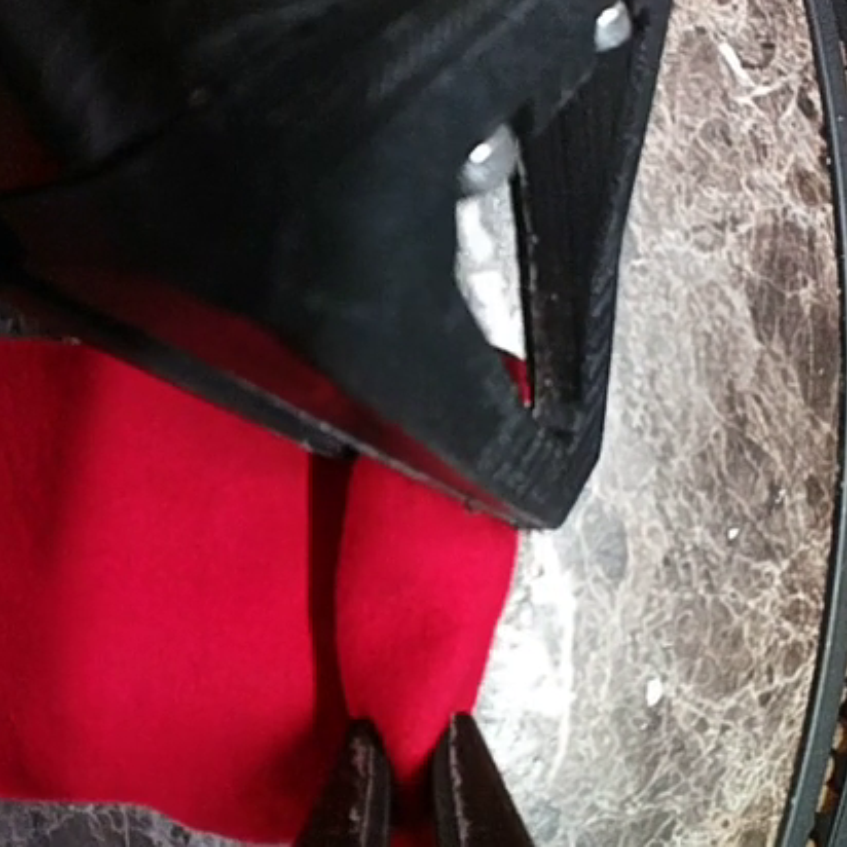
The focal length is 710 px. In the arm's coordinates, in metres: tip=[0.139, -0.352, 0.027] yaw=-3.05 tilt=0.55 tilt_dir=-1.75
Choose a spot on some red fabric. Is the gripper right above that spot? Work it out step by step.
Red fabric: at (134, 601)
Where the gripper would land: (388, 678)
Offset right in the picture ≈ -0.041 m
Offset up in the picture ≈ 0.017 m
Picture right, in the arm's axes = (cos(yaw), sin(yaw)) = (cos(-3.05), sin(-3.05)) = (-0.996, -0.091)
Picture up, in the arm's axes = (-sin(yaw), cos(yaw)) = (0.091, -0.996)
Move = offset right × picture right + offset up × picture up = -0.041 × (-0.996, -0.091) + 0.017 × (0.091, -0.996) = (0.042, -0.013) m
New position = tip + move = (0.139, -0.352) + (0.042, -0.013) = (0.181, -0.365) m
Distance to move = √(0.042² + (-0.013)²) = 0.044 m
Lined up (within 0.02 m)? 0.044 ≥ 0.02, so no
